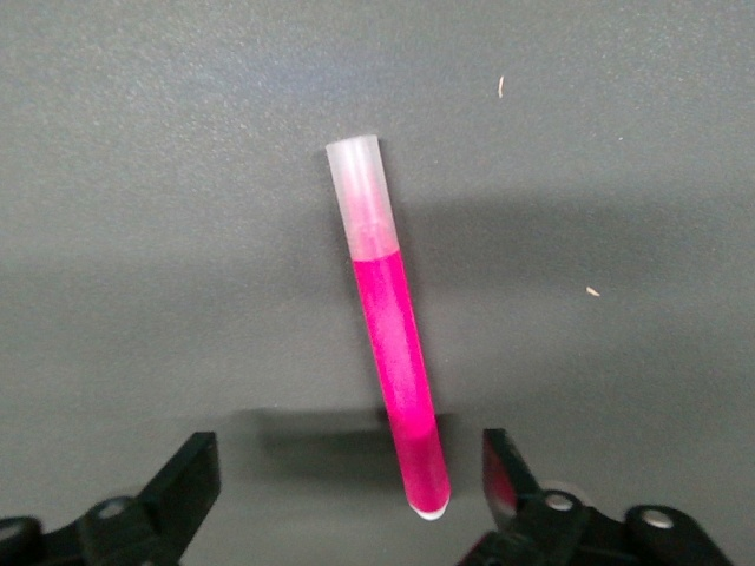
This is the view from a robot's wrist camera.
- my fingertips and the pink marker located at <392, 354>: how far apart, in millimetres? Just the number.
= 47
